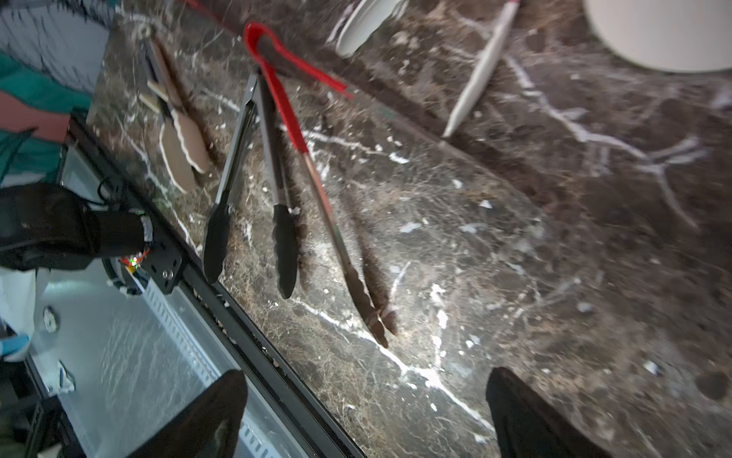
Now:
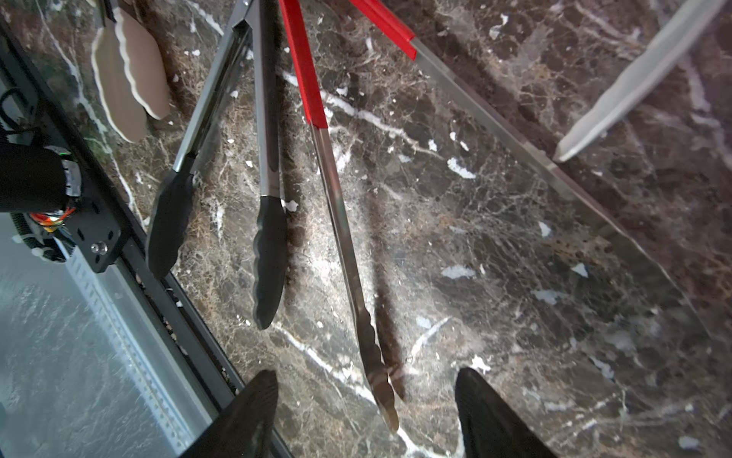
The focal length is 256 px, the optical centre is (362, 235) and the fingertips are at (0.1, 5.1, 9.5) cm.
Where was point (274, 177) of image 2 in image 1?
[281, 192]
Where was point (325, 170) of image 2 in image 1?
[309, 177]
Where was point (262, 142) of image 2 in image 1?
[271, 170]
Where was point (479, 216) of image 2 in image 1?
[416, 186]
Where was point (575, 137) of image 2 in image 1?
[454, 121]
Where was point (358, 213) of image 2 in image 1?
[340, 204]
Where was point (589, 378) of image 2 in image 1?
[509, 278]
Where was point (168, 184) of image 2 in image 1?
[213, 213]
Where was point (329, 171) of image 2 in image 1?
[312, 177]
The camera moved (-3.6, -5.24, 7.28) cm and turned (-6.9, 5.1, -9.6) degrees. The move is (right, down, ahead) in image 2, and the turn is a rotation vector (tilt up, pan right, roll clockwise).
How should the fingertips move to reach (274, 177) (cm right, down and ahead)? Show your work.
In image 1: (281, 192)
Lens distortion: small
With the camera's turn undone = (281, 192) rotated by (6.9, -5.1, 9.6) degrees = (264, 142)
Parallax in y = 142 - 177 = -35 px
Pixels from centre = 142 - 235 = -93 px
Depth = (focal length × move down - pixels from centre × move ahead) / parallax = (256 × (-5.24) - (-93) × 7.28) / (-35) = (-1341.44 - (-677.04)) / (-35) = -664.4 / (-35) = 19.0 cm
Right of the camera ≈ -6.5 cm
Down from the camera ≈ -4.0 cm
From the fingertips = (right, down, depth) - fingertips = (-6.5, -4.0, 19.0) - (0.1, 5.1, 9.5) = (-6.6, -9.1, 9.5) cm
Between the fingers? no
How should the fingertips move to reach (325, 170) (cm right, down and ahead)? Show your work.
In image 1: (309, 177)
Lens distortion: small
With the camera's turn undone = (309, 177) rotated by (6.9, -5.1, 9.6) degrees = (296, 131)
Parallax in y = 131 - 170 = -39 px
Pixels from centre = 131 - 235 = -104 px
Depth = (focal length × move down - pixels from centre × move ahead) / parallax = (256 × (-5.24) - (-104) × 7.28) / (-39) = (-1341.44 - (-757.12)) / (-39) = -584.32 / (-39) = 15.0 cm
Right of the camera ≈ -2.2 cm
Down from the camera ≈ -3.5 cm
From the fingertips = (right, down, depth) - fingertips = (-2.2, -3.5, 15.0) - (0.1, 5.1, 9.5) = (-2.3, -8.6, 5.5) cm
Between the fingers? no
